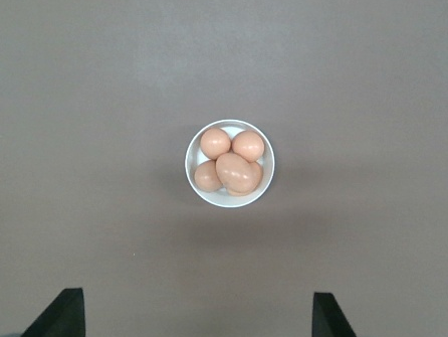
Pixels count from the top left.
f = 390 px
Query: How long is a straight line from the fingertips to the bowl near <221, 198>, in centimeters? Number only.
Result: 36.6
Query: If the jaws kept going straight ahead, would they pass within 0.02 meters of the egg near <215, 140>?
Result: Nope
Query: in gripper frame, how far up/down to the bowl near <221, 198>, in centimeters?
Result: 3.8 down
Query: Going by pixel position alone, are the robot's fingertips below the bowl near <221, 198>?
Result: Yep
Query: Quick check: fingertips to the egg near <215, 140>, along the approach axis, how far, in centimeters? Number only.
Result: 34.8
